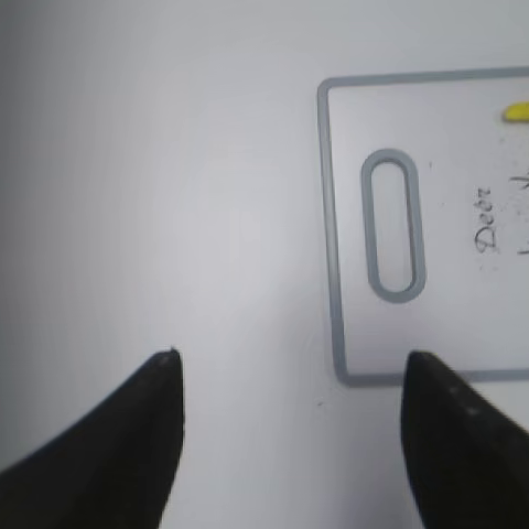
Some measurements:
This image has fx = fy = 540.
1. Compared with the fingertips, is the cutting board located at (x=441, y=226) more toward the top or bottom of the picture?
Top
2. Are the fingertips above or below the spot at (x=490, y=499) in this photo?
Above
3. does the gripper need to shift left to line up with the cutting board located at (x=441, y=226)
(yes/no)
No
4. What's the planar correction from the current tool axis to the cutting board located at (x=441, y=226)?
Right 11.0 centimetres and down 4.8 centimetres
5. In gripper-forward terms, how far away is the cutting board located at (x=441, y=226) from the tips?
Approximately 26.6 centimetres
